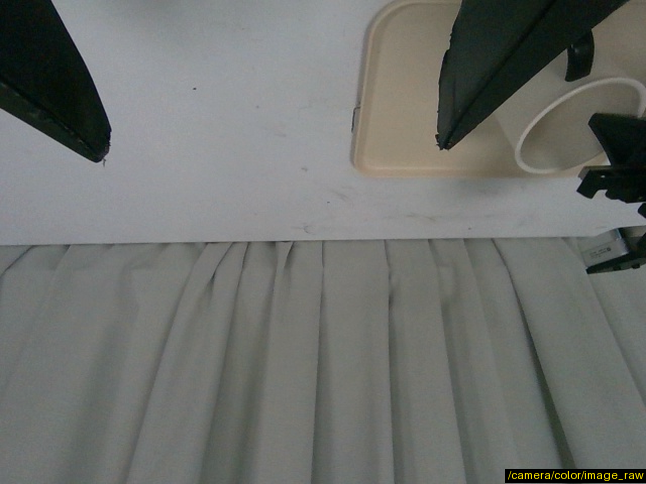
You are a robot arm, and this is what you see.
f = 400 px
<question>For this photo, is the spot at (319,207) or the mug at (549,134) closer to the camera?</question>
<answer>the mug at (549,134)</answer>
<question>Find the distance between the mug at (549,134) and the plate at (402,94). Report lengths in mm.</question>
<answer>141 millimetres</answer>
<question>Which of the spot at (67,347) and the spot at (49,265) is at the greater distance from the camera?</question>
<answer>the spot at (49,265)</answer>
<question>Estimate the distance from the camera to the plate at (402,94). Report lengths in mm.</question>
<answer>404 millimetres</answer>
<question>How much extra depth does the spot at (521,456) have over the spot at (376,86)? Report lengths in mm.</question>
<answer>71 millimetres</answer>
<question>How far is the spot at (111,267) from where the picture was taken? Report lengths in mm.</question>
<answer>624 millimetres</answer>
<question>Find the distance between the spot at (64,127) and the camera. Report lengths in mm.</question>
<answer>85 millimetres</answer>
